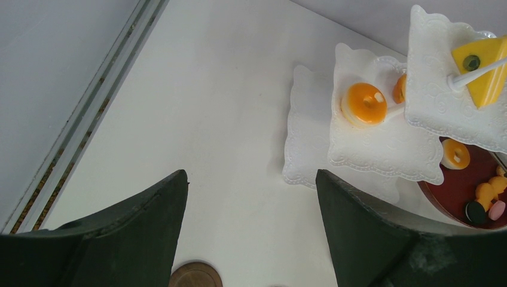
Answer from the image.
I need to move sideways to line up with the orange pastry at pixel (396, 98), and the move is 22.1 centimetres to the right.
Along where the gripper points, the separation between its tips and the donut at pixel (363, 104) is 19.5 centimetres.
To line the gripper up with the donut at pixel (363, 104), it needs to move 15.8 centimetres to the right.
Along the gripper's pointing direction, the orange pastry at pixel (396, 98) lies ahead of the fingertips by 22.3 centimetres.
